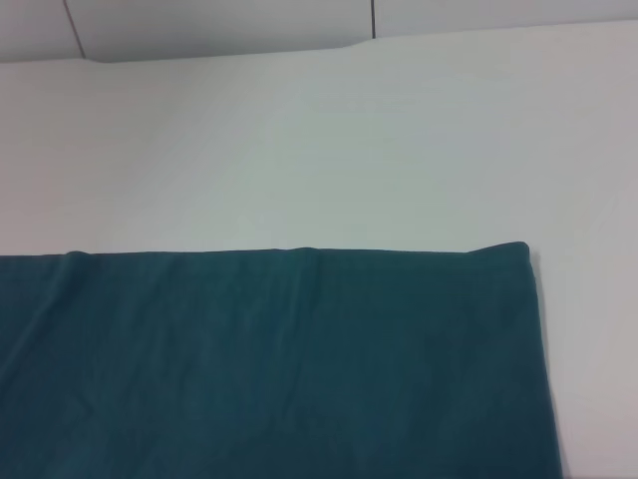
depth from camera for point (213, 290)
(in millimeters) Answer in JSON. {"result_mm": 434}
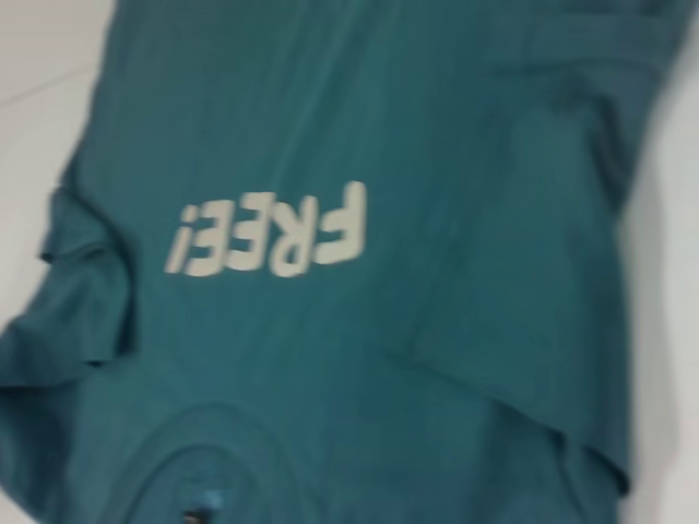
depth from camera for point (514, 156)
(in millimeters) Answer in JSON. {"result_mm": 326}
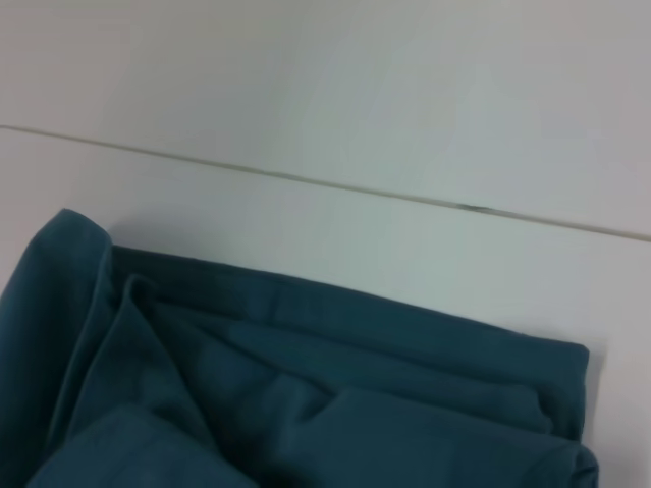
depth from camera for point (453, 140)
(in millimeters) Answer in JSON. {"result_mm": 356}
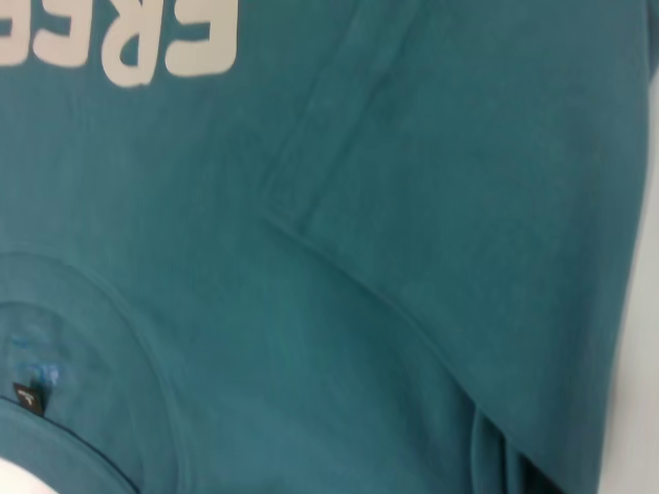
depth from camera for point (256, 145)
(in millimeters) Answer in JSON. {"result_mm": 253}
